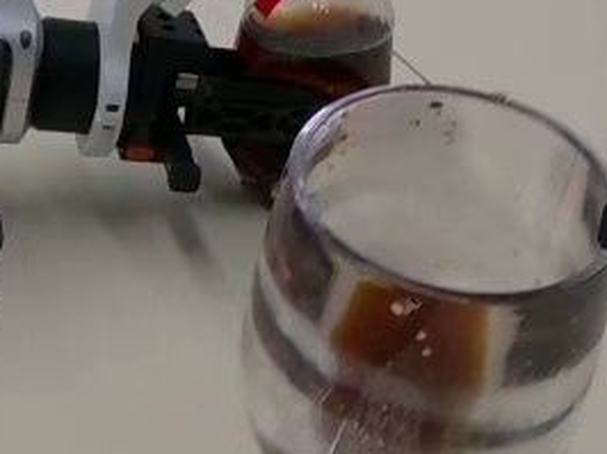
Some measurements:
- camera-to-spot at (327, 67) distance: 38 cm
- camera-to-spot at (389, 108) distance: 20 cm
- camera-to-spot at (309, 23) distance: 37 cm
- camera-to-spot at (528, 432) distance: 18 cm
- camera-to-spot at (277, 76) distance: 38 cm
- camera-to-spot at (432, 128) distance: 20 cm
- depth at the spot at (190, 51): 36 cm
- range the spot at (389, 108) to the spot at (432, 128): 1 cm
